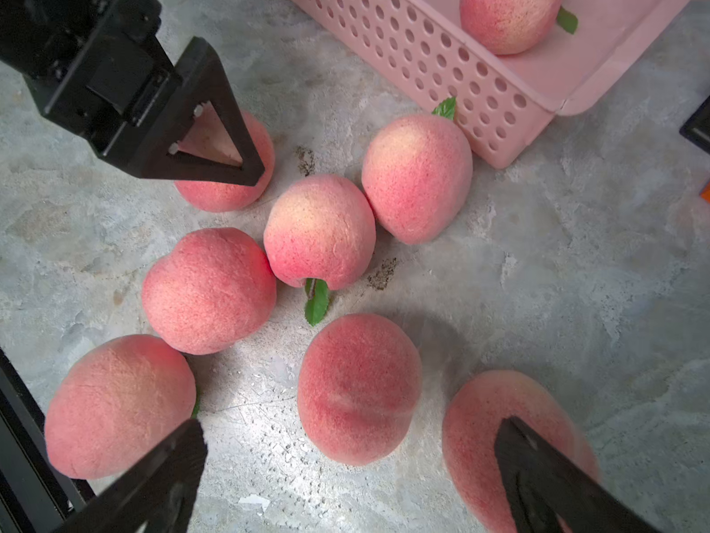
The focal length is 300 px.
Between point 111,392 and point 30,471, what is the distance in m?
0.142

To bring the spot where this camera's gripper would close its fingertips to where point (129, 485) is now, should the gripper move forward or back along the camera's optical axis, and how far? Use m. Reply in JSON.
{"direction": "back", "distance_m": 0.028}

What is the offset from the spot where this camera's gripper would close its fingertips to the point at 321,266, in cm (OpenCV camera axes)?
(-1.7, -5.0, 8.3)

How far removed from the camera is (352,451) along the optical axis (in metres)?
0.154

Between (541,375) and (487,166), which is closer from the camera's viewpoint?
(541,375)

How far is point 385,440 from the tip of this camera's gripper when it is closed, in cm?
7.3

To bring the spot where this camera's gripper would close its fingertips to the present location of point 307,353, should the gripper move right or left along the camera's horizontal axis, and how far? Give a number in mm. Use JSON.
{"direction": "left", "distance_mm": 24}

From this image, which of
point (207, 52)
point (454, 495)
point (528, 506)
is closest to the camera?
point (528, 506)

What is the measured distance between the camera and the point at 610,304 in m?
0.221

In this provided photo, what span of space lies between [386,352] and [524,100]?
0.153 meters

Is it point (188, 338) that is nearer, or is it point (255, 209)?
point (188, 338)

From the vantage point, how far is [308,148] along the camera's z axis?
0.851ft

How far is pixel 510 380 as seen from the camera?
17.1 centimetres

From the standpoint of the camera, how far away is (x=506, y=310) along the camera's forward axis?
22.3 cm

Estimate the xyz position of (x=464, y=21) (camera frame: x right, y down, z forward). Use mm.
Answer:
(83, -175, 231)

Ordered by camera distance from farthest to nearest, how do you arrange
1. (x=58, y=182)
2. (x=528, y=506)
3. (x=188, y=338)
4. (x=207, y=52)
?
(x=58, y=182)
(x=188, y=338)
(x=207, y=52)
(x=528, y=506)

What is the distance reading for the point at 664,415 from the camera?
20.8 cm

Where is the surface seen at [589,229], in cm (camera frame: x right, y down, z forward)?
(17.4, -2.6, 23.1)

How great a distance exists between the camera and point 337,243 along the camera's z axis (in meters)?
0.176

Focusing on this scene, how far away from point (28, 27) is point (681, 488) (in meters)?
0.418

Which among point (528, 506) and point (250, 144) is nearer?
point (528, 506)

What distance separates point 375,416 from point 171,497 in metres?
0.095

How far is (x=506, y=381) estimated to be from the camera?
0.556 feet

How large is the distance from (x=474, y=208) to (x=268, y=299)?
0.168 metres

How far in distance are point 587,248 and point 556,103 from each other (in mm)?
113

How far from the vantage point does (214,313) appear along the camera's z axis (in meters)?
0.170

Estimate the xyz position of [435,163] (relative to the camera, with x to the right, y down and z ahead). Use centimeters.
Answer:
(4.7, -5.7, 17.9)
